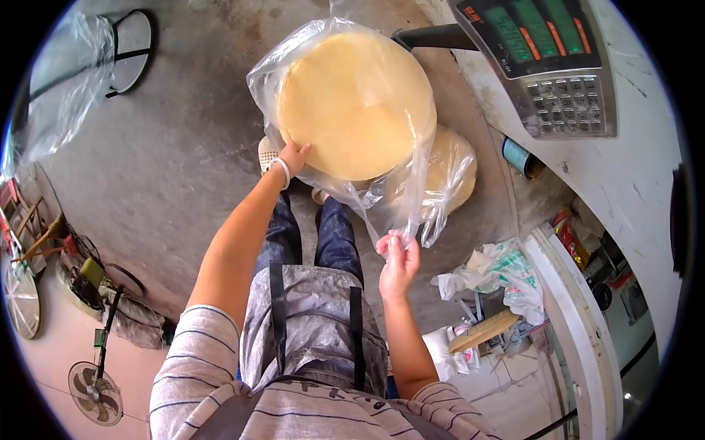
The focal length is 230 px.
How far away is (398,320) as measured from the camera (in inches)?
14.01

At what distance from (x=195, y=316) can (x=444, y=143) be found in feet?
2.521

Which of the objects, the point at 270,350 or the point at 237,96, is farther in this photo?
the point at 237,96

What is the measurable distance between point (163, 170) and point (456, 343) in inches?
92.50

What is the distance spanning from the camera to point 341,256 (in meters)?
0.651

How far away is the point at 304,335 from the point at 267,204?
285 mm

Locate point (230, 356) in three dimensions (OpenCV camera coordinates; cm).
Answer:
(-12.5, 14.9, 19.5)

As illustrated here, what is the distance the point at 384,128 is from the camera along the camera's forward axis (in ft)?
1.787

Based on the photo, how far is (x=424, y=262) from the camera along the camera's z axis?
139.9 cm

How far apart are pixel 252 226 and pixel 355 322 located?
31.9 cm

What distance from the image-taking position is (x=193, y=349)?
16.1 centimetres

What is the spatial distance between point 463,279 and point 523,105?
4.980 feet

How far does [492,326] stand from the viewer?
1.407 m

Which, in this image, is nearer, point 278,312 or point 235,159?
point 278,312

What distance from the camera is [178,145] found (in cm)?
68.3

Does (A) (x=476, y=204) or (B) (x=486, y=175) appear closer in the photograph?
(B) (x=486, y=175)

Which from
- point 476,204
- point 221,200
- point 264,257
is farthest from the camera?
point 476,204

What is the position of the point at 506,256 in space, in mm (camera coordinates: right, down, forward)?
(1112, 238, 1252)

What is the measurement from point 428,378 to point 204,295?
382 millimetres

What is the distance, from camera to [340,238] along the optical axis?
696mm

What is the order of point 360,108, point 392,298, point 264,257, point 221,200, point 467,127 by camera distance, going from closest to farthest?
point 392,298 < point 360,108 < point 264,257 < point 467,127 < point 221,200

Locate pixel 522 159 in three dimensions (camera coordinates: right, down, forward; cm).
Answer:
(67.2, -23.6, 63.4)

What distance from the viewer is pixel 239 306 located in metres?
0.256
